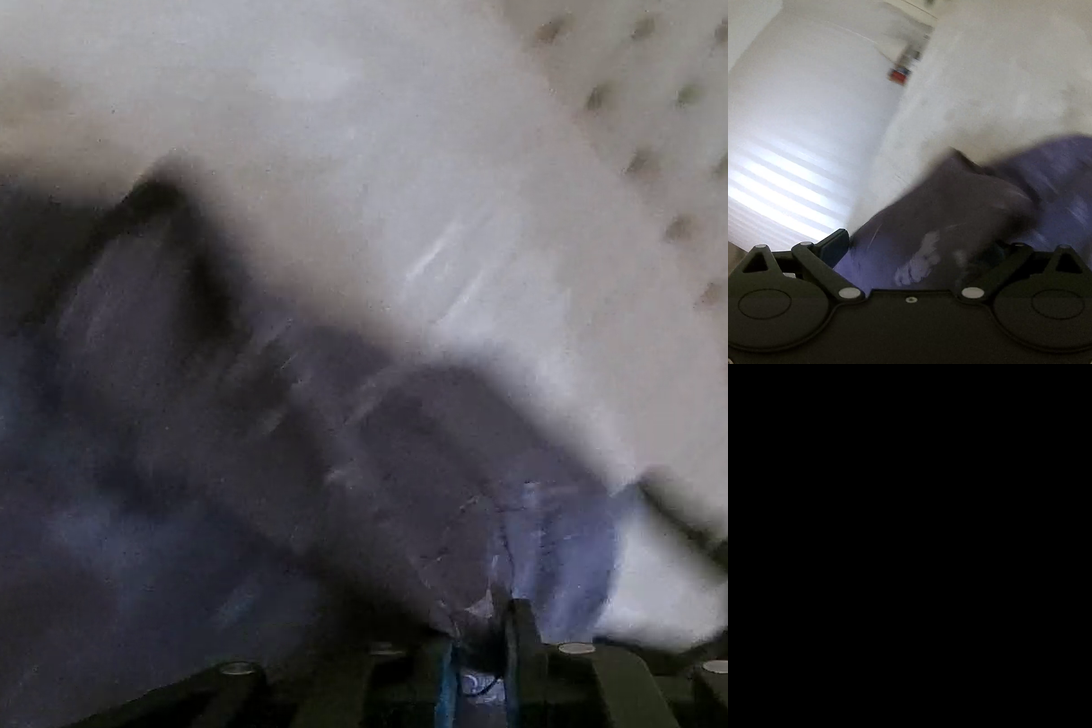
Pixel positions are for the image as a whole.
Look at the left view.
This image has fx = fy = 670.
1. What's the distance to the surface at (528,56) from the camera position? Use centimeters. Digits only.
108.4
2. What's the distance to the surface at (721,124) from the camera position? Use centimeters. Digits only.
106.7
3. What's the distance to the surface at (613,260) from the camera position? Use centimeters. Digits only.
90.3
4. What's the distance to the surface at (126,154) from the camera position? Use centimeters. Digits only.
28.4
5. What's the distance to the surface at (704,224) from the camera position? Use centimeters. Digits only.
114.3
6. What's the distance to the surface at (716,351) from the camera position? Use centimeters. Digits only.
114.3
